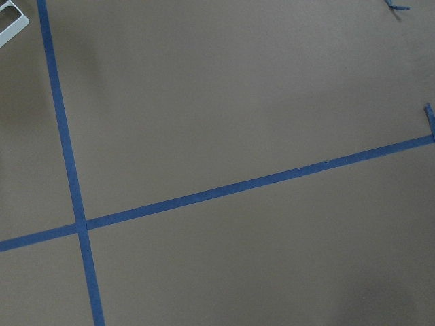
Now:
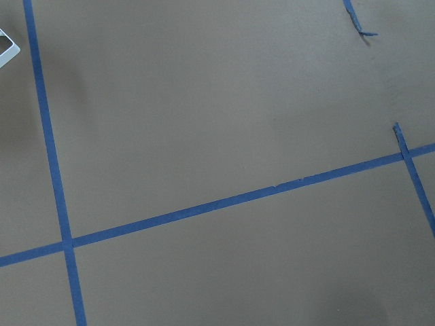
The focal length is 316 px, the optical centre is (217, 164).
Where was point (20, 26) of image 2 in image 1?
out of view
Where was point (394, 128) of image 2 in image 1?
[425, 108]
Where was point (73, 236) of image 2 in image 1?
[86, 218]
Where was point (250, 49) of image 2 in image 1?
[273, 23]
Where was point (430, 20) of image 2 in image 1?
out of view
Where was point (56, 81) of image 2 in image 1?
[67, 55]
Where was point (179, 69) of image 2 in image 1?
[197, 43]
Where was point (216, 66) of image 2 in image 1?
[237, 40]
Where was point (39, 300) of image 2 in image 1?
[51, 284]
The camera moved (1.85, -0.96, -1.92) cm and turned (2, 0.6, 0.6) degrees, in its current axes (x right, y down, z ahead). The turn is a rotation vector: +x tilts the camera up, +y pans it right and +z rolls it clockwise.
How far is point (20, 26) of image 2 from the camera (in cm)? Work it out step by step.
Match in image 1: out of view, so can't triangulate
Depth ≈ 38.5 cm
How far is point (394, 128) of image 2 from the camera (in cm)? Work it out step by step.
Match in image 1: (425, 108)
Lens distortion: small
Corrected for the turn = (425, 108) rotated by (-2, -0.6, -0.6) degrees = (419, 118)
Shift in x = 419 − 394 = 25 px
Pixels from centre = 419 − 217 = 202 px
Depth = (focal length × move right − pixels from centre × move ahead) ÷ shift = (316 × 1.85 − 202 × (-1.92)) ÷ 25 = (584.6 − (-387.84)) ÷ 25 = 972.44 ÷ 25 = 38.9 cm
